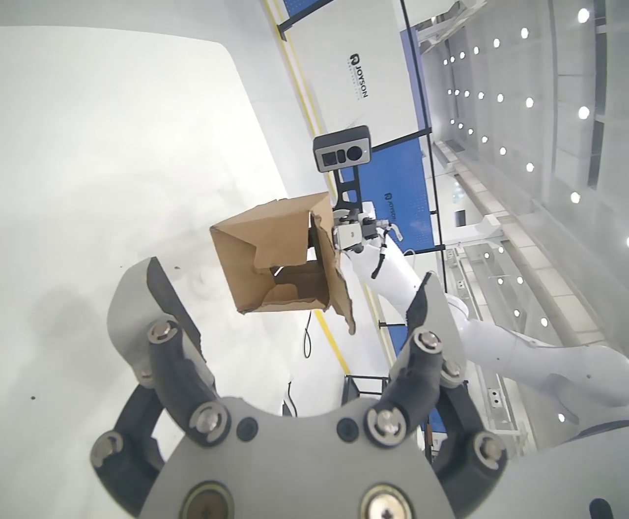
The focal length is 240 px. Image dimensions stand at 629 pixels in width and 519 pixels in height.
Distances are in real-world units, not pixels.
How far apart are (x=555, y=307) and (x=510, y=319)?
2.744 feet

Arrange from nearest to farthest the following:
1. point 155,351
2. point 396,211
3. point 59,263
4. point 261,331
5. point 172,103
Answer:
point 155,351, point 59,263, point 172,103, point 261,331, point 396,211

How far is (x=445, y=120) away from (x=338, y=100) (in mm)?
5414

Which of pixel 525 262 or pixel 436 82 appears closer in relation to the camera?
pixel 525 262

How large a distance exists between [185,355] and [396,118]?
2.870 m

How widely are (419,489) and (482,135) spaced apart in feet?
25.537

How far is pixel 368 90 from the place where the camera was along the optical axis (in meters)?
2.240

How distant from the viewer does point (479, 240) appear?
5.486m

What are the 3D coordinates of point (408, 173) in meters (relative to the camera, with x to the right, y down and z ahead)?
(1.212, -1.010, 2.600)

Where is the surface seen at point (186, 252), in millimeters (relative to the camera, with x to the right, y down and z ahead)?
(-145, -15, 297)

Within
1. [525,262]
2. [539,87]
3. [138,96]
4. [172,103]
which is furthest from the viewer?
[525,262]

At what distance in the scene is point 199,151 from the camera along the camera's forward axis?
0.339m

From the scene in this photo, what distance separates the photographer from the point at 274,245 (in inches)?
6.26

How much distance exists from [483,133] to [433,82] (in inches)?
70.27

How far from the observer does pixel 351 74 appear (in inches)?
86.91

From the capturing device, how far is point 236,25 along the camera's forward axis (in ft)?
5.038

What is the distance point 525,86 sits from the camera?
158.95 inches

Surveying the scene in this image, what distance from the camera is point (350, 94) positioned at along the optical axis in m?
2.311

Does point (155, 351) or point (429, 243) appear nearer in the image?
point (155, 351)

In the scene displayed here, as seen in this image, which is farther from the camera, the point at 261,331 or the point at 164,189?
the point at 261,331

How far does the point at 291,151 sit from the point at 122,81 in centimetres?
197.6

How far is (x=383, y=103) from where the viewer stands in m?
2.268

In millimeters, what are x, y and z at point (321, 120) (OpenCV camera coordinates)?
(232, -1572, 2545)
